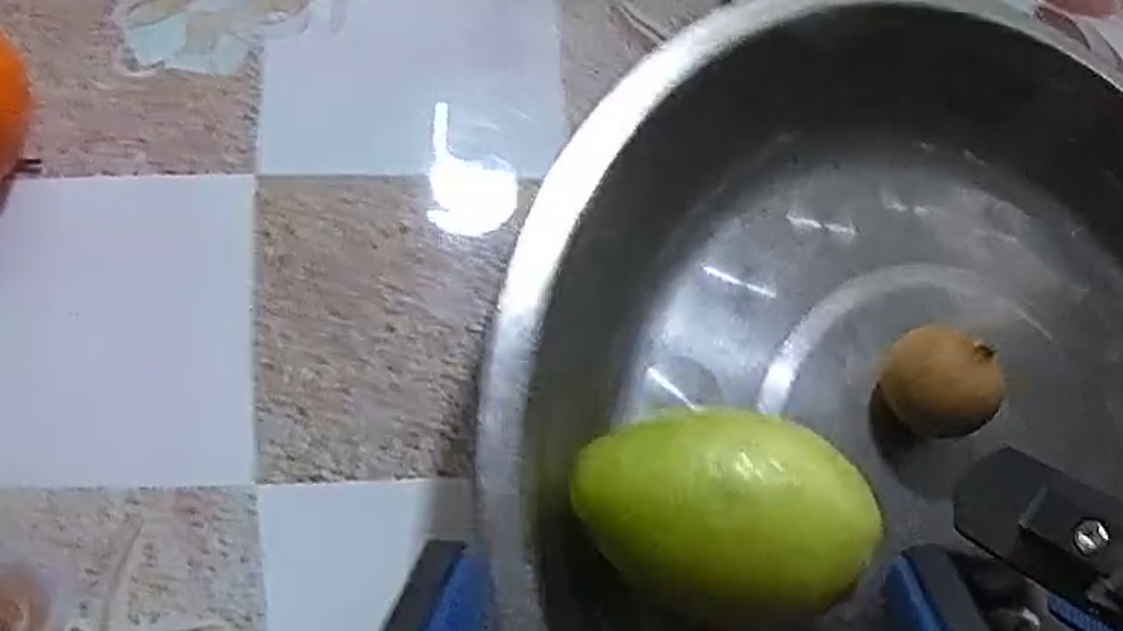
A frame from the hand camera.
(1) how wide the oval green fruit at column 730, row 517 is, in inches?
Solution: 1.9
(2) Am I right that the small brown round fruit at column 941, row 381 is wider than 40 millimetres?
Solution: No.
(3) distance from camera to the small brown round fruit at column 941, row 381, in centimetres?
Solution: 19.4
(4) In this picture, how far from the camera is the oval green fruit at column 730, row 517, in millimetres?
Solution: 151
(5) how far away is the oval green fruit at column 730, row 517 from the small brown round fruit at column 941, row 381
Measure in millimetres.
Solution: 68
